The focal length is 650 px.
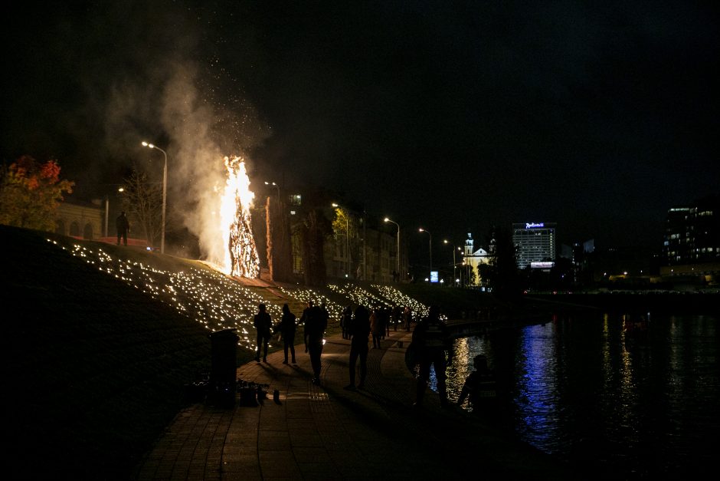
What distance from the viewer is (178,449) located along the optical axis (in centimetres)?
871

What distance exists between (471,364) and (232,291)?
13310mm

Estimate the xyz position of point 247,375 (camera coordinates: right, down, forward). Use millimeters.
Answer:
(-2848, 3398, 16500)

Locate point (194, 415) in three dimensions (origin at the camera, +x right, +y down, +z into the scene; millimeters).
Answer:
(-2797, 2945, 11039)

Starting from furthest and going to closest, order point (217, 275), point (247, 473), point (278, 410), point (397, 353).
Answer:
point (217, 275) → point (397, 353) → point (278, 410) → point (247, 473)

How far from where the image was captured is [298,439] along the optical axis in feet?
31.2

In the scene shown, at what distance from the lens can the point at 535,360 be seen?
88.3 feet

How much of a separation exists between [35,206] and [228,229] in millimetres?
16244

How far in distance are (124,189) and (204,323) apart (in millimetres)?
38309

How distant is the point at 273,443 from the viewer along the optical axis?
9.15m

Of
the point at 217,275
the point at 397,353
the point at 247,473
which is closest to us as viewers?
the point at 247,473

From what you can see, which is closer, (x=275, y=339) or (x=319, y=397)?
(x=319, y=397)

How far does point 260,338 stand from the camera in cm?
1939

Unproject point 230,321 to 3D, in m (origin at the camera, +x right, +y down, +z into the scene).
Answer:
(-5.26, 3.26, 26.50)

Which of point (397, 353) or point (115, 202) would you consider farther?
point (115, 202)

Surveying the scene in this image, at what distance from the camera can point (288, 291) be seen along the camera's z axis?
128 ft

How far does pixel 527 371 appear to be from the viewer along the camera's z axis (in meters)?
23.0

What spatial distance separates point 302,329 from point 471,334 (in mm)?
16214

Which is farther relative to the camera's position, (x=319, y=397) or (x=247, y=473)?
(x=319, y=397)

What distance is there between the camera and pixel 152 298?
895 inches

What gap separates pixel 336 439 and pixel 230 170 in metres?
30.2

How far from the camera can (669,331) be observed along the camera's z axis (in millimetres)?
50625

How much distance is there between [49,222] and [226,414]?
40121 mm
